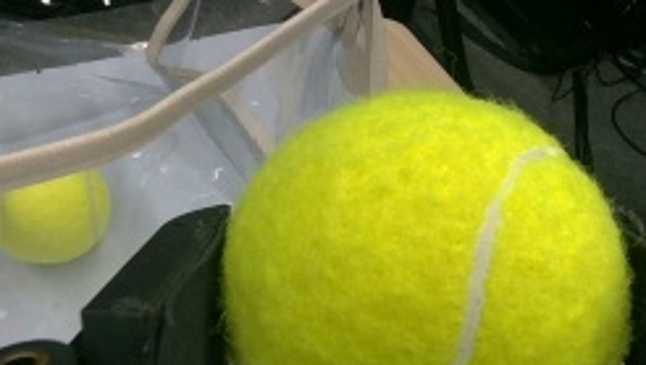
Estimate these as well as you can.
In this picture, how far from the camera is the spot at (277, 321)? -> About 3.0 in from the camera.
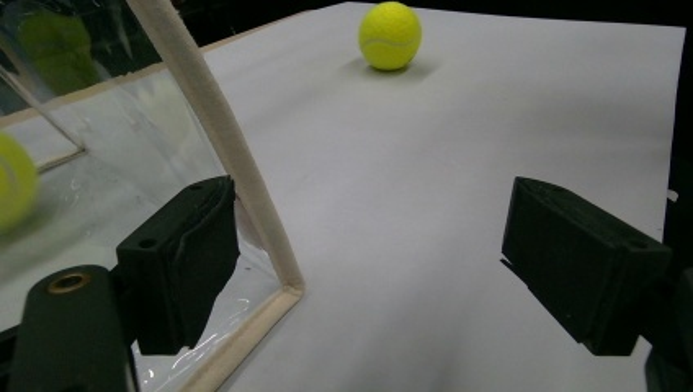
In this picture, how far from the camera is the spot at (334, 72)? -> About 15.4 in from the camera.
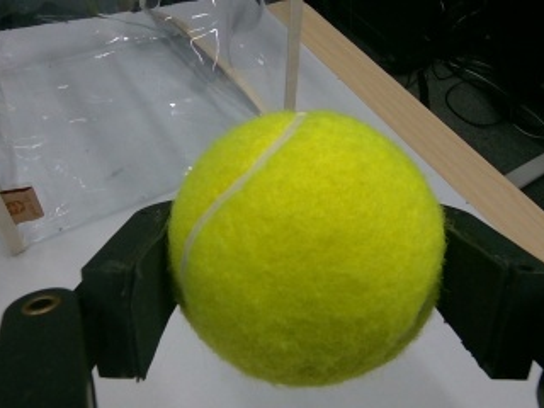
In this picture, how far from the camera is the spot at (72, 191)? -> About 11.5 in from the camera.
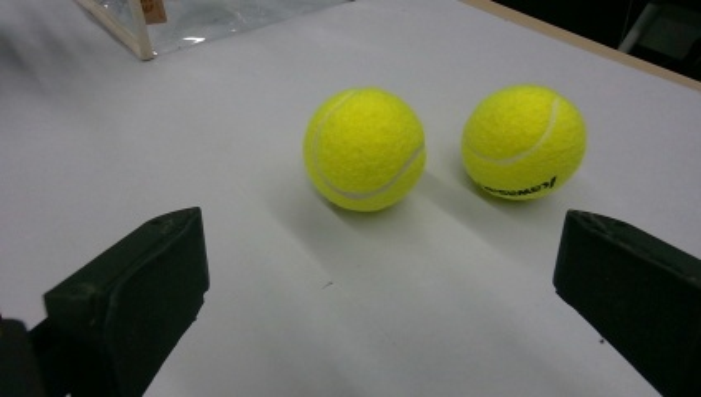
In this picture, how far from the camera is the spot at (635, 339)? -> About 2.8 in from the camera.
